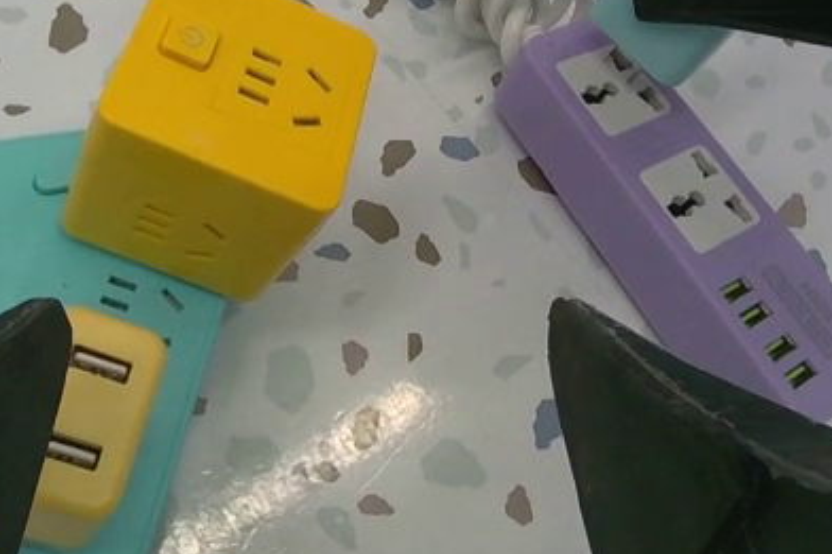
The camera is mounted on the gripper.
1. Which side of the fingers is the small yellow plug at pixel (113, 376) on, and how far over in cm? Digits only. Count left as positive.
+4.0
2. What lateral correction lines the TCP up with the yellow cube socket at pixel (226, 122) in cm? Digits only. Positive means left.
+2.0
3. Quick sanity check: is the socket strip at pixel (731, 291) closer than 8cm to the end effector tips?
no
4. How far past the fingertips, in the pointing direction, is the yellow cube socket at pixel (226, 122) in cm? Digits only.
5.5
5. Report the depth value at the small yellow plug at pixel (113, 376). Report lengths in cm. Digits only.
16.9
